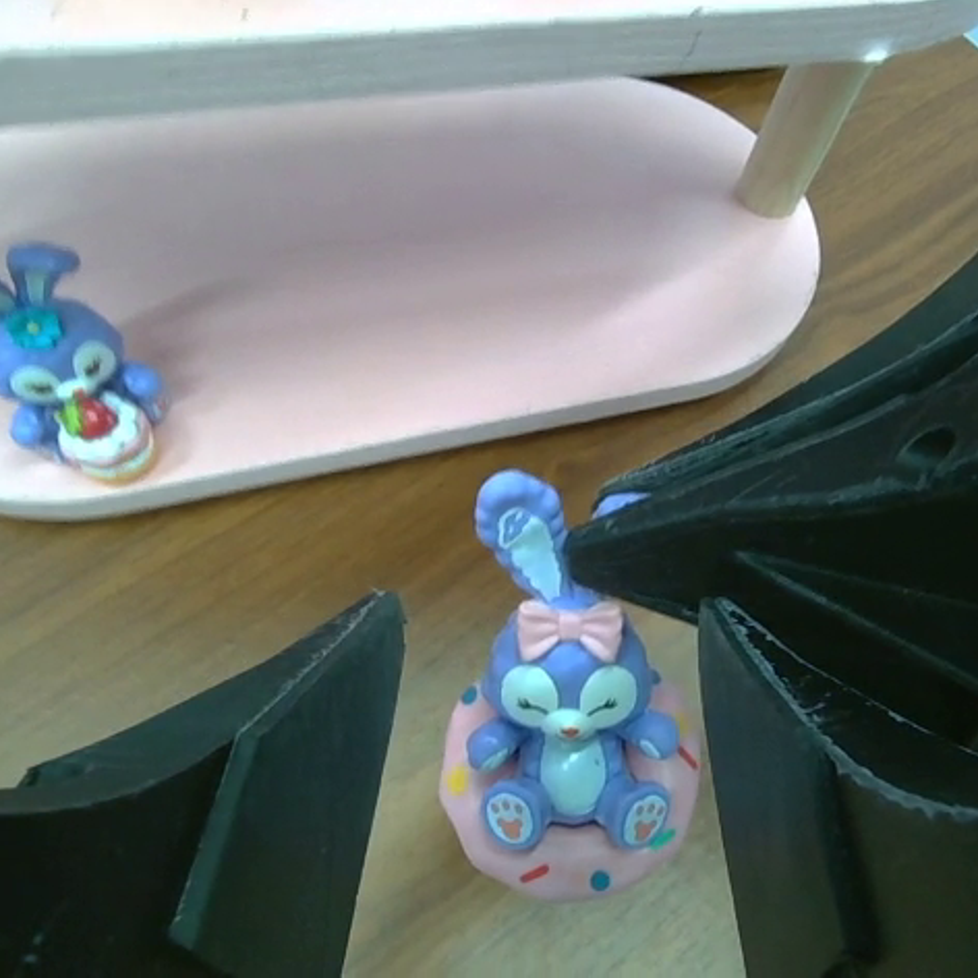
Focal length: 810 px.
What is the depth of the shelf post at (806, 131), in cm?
34.7
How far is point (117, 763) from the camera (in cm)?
7.5
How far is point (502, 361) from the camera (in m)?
0.318
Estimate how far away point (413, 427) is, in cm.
30.0
